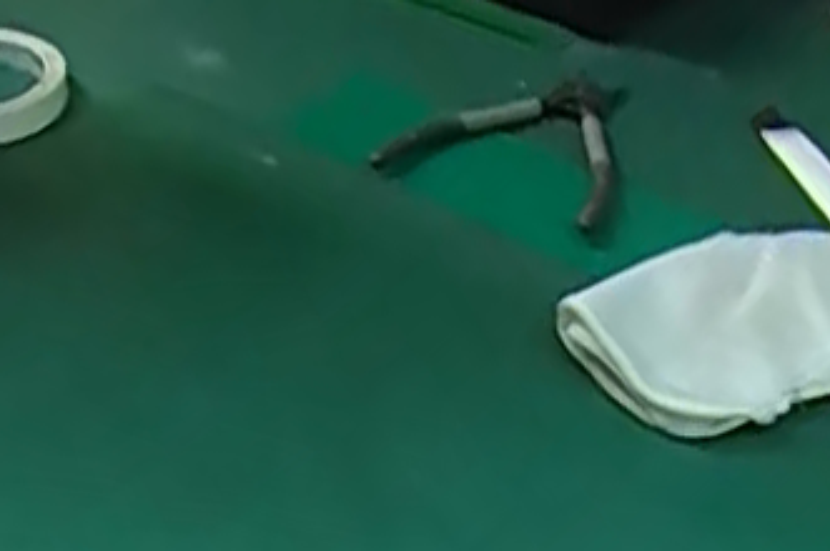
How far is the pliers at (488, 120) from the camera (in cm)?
67.6
